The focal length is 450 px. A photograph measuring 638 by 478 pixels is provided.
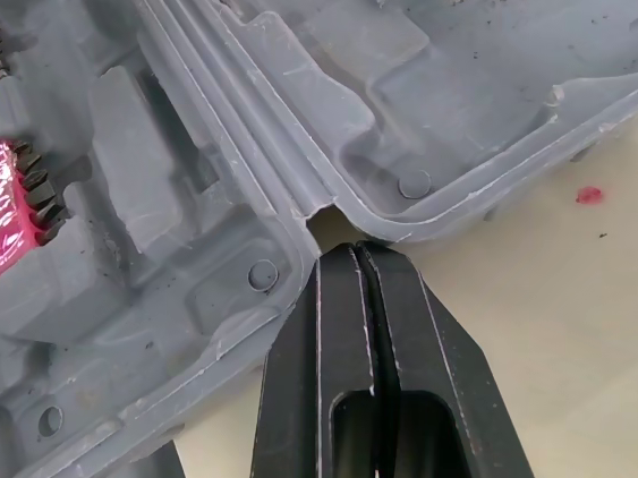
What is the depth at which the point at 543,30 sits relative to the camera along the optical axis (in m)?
0.12

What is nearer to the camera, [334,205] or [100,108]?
[334,205]

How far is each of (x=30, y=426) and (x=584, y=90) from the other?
15.9cm

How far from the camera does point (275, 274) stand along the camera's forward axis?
113 millimetres

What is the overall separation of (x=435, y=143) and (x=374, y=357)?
6.9cm

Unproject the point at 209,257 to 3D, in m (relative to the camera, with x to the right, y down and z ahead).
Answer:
(-0.030, 0.005, 0.120)

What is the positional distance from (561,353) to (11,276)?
0.14 meters

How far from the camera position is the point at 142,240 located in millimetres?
112

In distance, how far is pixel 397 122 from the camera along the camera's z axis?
117 mm

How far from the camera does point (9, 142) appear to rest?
0.468 ft

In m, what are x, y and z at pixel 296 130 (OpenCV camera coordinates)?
(-0.005, -0.026, 0.105)

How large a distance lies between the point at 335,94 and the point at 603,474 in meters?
0.10

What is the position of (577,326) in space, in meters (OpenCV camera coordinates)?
(0.059, 0.020, 0.101)

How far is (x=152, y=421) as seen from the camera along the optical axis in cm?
9.1

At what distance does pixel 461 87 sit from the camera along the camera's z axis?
0.384 ft

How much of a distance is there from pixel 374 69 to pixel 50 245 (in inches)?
4.00

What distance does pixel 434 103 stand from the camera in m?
0.12

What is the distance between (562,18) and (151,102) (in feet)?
0.39

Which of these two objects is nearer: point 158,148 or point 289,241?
point 289,241

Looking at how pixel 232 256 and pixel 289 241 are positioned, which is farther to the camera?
pixel 232 256

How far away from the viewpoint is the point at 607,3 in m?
0.11
